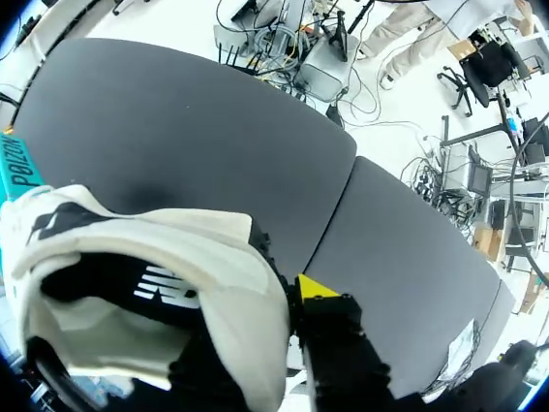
the spot at pixel 278,59 compared to the spot at pixel 160,103, nearer - The spot at pixel 160,103
which farther the spot at pixel 440,107 vs the spot at pixel 189,125 - The spot at pixel 440,107
camera range to the spot at pixel 365,351 - 5.4 cm
camera depth of the spot at pixel 313,167 - 34.3 cm
the spot at pixel 302,194 camera depth - 34.0 cm
the spot at pixel 302,194 to the spot at pixel 365,351 dist - 29.5 cm
